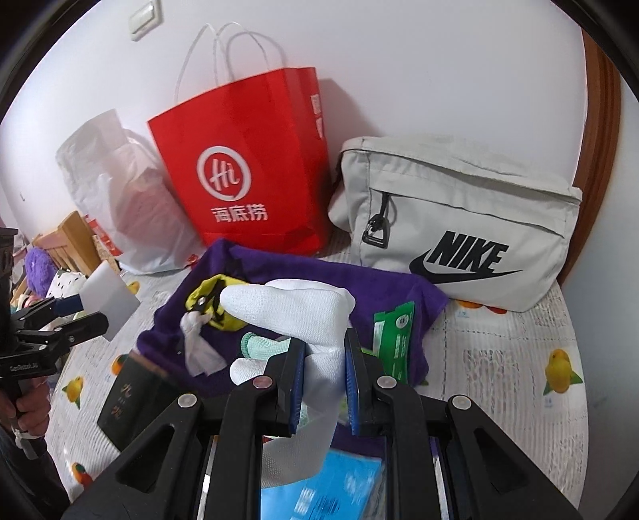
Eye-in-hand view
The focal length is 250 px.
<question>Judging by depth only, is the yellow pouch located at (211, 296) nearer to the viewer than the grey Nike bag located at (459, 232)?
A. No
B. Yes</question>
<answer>A</answer>
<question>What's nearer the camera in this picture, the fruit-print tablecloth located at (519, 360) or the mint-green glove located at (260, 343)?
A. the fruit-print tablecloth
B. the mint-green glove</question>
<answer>B</answer>
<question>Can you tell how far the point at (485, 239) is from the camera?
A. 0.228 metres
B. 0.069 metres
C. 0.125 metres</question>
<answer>A</answer>
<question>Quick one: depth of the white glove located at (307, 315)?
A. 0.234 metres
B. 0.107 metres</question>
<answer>B</answer>
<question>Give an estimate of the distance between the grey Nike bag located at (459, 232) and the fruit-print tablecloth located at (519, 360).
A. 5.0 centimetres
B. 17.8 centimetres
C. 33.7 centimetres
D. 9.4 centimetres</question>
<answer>B</answer>
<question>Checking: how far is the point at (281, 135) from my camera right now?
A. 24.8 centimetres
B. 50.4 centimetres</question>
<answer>A</answer>
